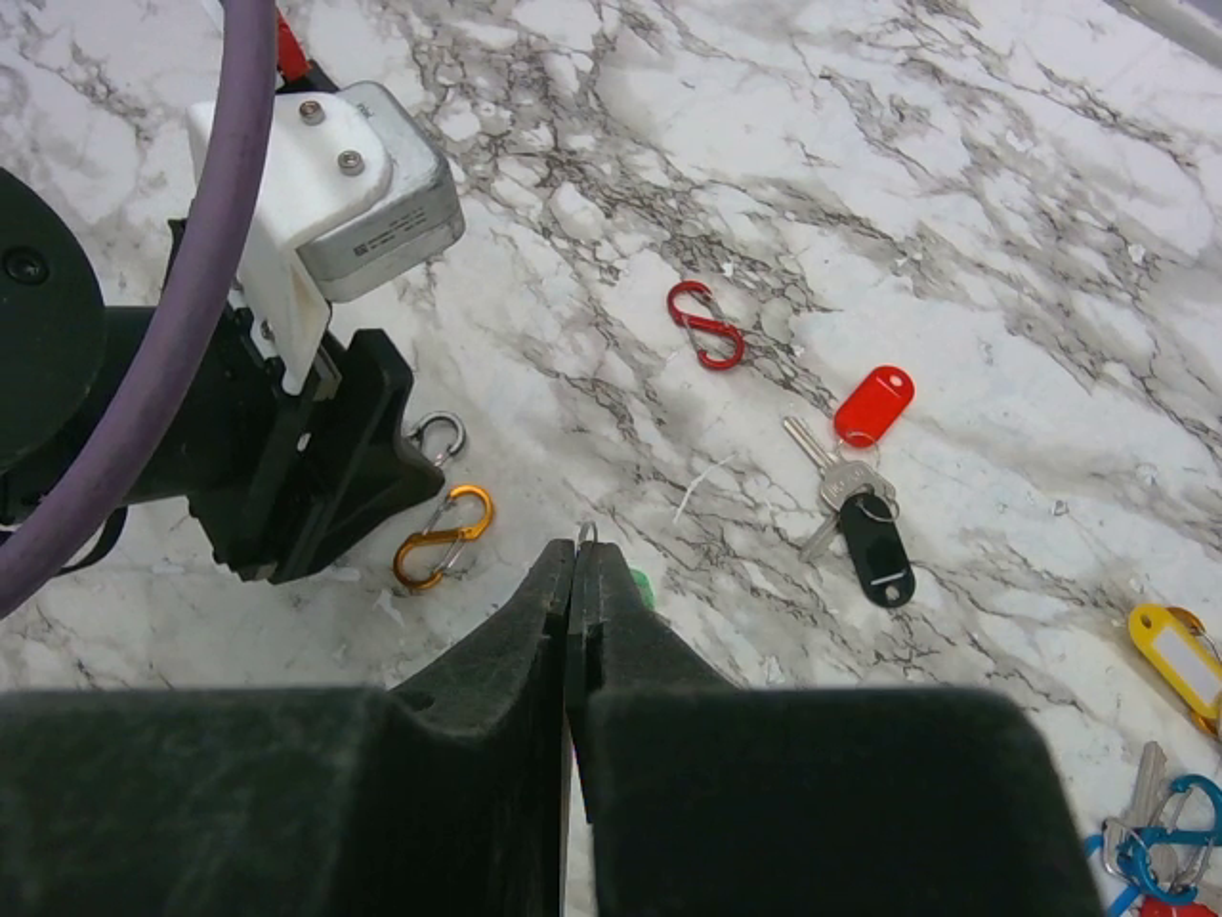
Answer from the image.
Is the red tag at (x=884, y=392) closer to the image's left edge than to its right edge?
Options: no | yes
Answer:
no
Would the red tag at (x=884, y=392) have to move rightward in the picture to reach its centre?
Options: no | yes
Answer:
no
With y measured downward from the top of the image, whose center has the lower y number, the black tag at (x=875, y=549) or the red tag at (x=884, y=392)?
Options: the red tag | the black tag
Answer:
the red tag
